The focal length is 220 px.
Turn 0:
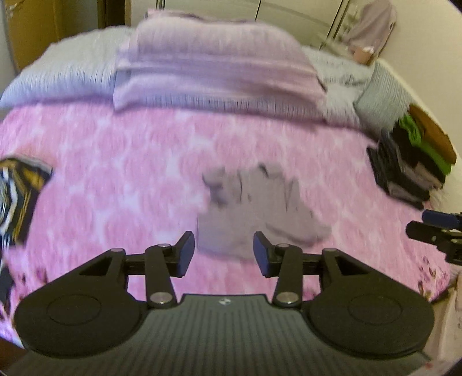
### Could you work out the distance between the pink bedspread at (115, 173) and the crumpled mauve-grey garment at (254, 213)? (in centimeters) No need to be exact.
Roughly 38 cm

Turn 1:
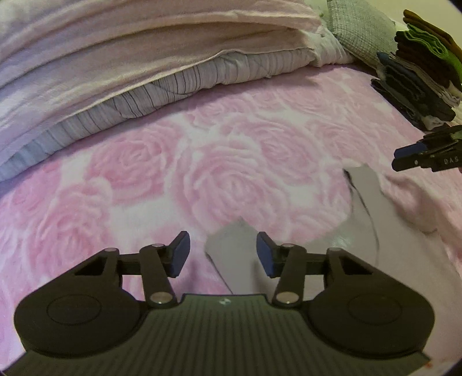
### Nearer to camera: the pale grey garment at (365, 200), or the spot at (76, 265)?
The spot at (76, 265)

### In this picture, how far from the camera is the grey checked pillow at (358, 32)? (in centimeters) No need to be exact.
Roughly 47 cm

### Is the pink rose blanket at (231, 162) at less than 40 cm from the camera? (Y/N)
Y

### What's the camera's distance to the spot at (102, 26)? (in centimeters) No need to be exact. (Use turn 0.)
Roughly 222 cm

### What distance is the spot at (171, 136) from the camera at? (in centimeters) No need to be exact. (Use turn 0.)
Roughly 63 cm

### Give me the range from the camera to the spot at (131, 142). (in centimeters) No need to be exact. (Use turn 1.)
Roughly 27 cm

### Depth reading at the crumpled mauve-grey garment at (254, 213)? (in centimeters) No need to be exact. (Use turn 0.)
Roughly 54 cm

